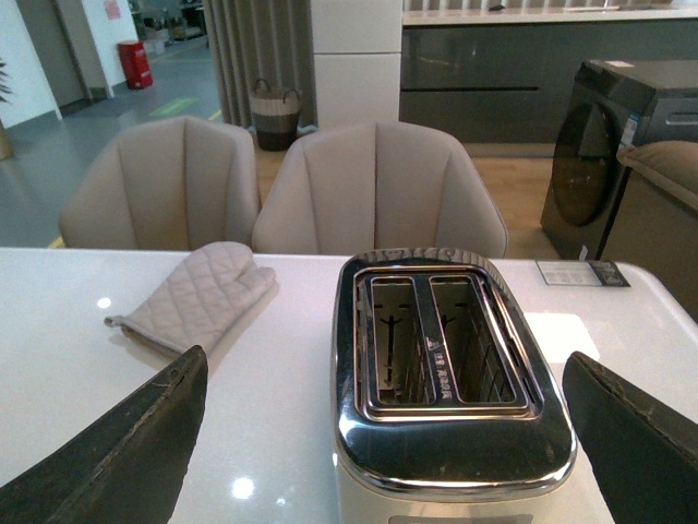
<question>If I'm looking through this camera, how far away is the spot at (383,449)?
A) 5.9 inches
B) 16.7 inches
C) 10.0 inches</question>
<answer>C</answer>
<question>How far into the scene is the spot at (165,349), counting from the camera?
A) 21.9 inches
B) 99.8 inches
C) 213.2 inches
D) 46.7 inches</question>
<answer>A</answer>
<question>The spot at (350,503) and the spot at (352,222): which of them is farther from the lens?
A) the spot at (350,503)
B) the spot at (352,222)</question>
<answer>B</answer>
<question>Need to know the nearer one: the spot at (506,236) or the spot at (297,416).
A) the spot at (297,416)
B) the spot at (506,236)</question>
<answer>A</answer>
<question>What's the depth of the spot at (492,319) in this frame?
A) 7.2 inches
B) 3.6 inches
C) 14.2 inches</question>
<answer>C</answer>
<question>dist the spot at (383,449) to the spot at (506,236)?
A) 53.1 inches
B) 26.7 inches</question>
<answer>B</answer>
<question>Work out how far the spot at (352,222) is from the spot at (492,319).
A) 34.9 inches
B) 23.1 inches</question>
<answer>B</answer>
